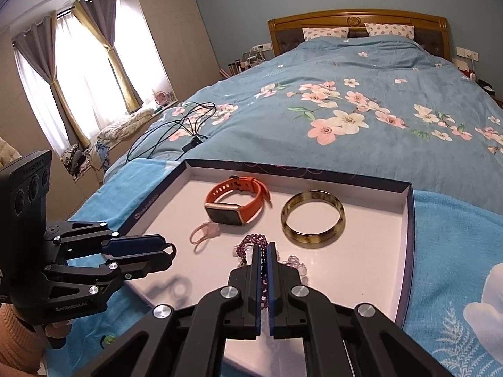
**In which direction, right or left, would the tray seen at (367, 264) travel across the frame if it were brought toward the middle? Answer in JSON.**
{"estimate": "left"}

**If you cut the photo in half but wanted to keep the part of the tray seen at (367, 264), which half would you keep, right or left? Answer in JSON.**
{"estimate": "right"}

